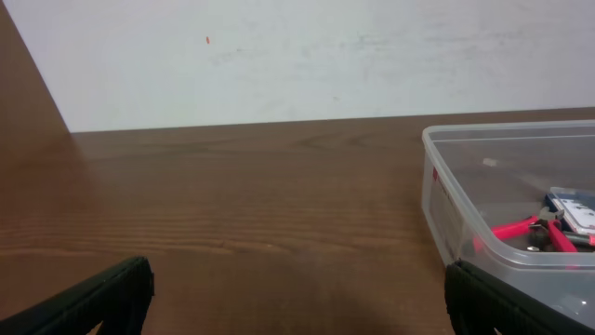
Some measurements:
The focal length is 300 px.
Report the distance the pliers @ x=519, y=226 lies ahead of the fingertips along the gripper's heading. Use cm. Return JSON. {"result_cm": 17.4}
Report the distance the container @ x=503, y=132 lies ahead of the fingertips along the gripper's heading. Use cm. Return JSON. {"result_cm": 22.9}
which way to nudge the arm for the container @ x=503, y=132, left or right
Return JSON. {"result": "right"}
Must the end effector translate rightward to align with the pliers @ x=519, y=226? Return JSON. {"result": true}
